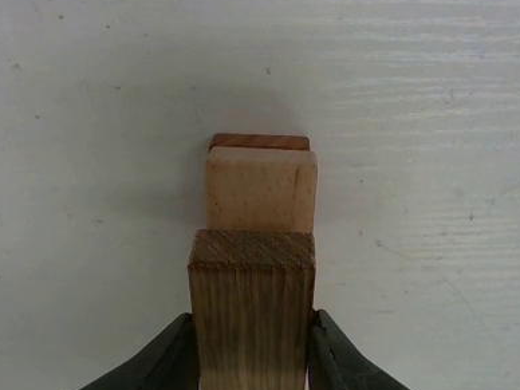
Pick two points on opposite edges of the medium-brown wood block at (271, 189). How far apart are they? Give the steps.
True size ~ 2.9 cm
Edge pixels: (206, 187), (316, 191)
Apparent size = sqrt((316 - 206)**2 + (191 - 187)**2) = 110 px
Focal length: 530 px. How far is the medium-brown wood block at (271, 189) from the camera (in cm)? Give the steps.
Distance = focal length * true size / apparent size = 530 * 2.9 / 110 = 14.0 cm
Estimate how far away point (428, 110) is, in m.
0.159
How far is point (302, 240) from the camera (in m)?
0.136
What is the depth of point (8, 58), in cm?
15.6
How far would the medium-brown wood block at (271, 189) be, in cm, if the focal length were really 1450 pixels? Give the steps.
Distance = focal length * true size / apparent size = 1450 * 2.9 / 110 = 38.2 cm
